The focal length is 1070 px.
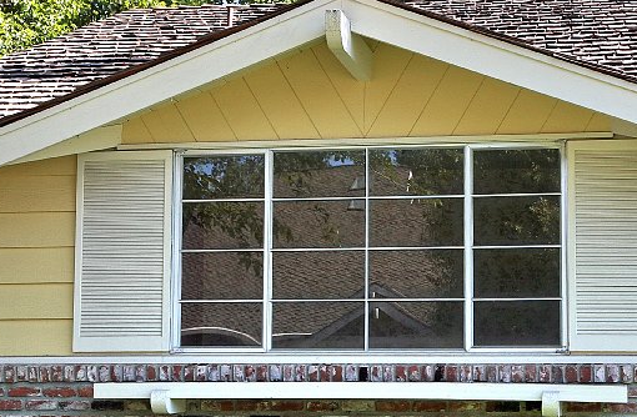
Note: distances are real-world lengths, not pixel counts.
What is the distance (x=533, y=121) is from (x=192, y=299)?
104 inches

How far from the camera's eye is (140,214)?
7.58 meters

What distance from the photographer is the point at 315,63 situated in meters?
7.55

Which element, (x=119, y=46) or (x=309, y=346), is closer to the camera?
(x=309, y=346)

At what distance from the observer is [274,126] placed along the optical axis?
7.54 m

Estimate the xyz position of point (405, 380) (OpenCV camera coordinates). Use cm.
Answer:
(57, 113, 704)

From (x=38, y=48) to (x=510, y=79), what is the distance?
487 cm

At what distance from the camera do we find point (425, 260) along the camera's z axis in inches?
286

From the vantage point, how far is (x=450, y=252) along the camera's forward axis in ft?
23.7

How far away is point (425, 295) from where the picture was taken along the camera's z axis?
721 centimetres

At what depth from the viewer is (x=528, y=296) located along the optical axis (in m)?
7.11

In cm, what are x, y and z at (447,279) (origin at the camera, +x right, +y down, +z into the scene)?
(87, 47, 720)

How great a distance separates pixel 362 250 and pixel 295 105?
1126 mm

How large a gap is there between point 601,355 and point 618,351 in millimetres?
115

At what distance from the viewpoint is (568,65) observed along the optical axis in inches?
256

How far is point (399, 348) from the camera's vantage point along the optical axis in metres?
7.21

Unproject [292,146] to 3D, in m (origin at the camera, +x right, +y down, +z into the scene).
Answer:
(-0.18, -0.43, 7.54)

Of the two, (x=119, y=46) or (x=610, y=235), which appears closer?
(x=610, y=235)

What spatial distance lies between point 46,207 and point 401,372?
278 centimetres

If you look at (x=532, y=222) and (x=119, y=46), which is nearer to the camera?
(x=532, y=222)

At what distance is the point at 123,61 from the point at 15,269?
2.17m
